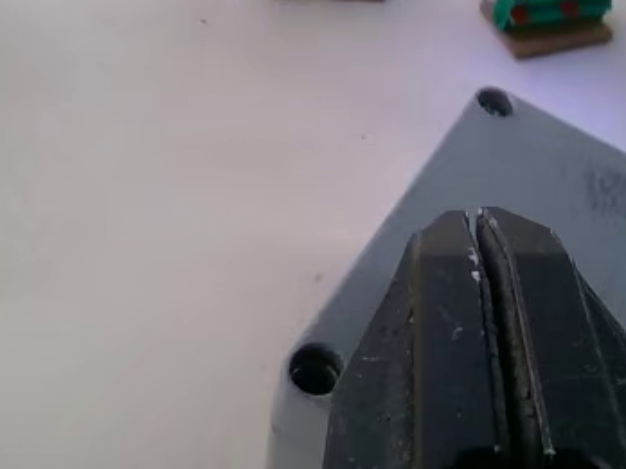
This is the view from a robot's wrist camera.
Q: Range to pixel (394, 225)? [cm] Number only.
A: 11.2
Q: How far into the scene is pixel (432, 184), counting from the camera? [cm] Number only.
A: 12.2
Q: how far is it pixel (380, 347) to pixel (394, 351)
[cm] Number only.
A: 0.2
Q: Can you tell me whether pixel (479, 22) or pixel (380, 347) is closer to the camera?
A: pixel (380, 347)
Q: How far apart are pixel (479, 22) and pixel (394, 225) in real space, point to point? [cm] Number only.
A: 14.0
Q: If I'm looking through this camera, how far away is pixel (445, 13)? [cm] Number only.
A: 22.7
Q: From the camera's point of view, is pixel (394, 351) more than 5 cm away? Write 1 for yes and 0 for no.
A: 1
